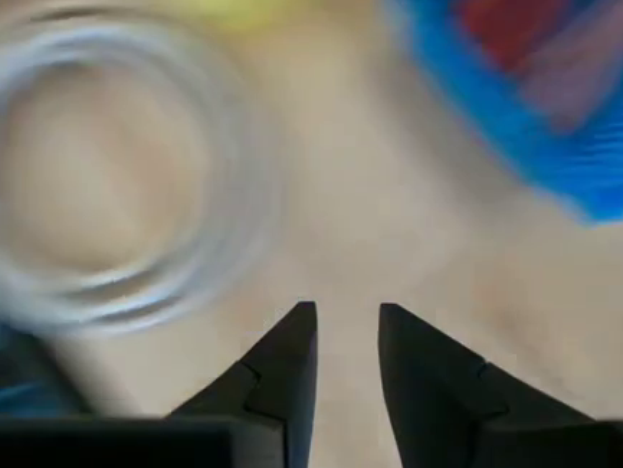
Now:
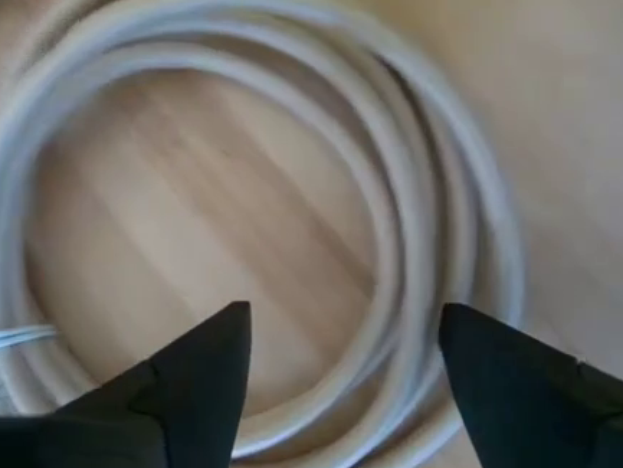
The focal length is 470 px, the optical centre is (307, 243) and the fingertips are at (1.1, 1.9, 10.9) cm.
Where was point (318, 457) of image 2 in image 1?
[143, 292]
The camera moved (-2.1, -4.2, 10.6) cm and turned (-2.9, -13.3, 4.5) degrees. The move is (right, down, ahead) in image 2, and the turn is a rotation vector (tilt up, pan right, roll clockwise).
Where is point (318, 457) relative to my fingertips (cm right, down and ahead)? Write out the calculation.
In image 1: (143, 292)
Lens distortion: small
With the camera's turn undone = (143, 292) rotated by (2.9, 13.3, -4.5) degrees = (262, 274)
Disparity in y = 274 − 457 = -183 px
Pixels from centre = 274 − 243 = 31 px
Depth = (focal length × move down − pixels from centre × move ahead) ÷ disparity = (470 × (-4.2) − 31 × 10.6) ÷ (-183) = (-1974 − 328.6) ÷ (-183) = -2302.6 ÷ (-183) = 12.6 cm
Right of the camera = (x − centre x) × depth ÷ focal length = (318 − 307) × 12.6 ÷ 470 = 0.3 cm
Down from the camera = (y − centre y) × depth ÷ focal length = (457 − 243) × 12.6 ÷ 470 = 5.7 cm
From the fingertips = (right, down, depth) − fingertips = (0.3, 5.7, 12.6) − (1.1, 1.9, 10.9) = (-0.8, 3.8, 1.7) cm
If I closed now, would that point be between the fingertips? no
